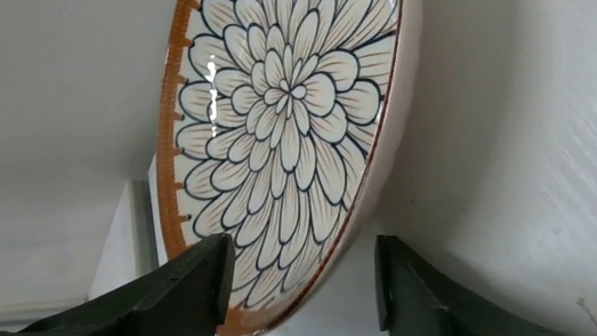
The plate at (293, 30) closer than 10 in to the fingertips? yes
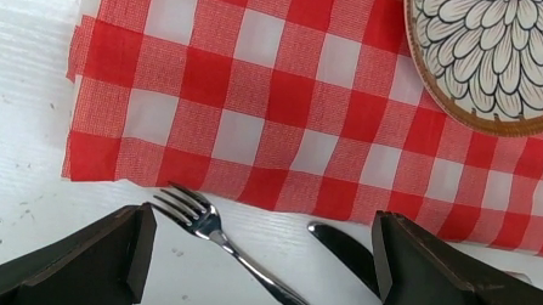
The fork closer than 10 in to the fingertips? yes
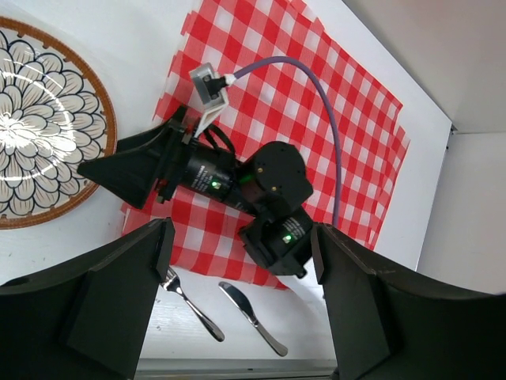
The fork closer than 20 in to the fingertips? yes
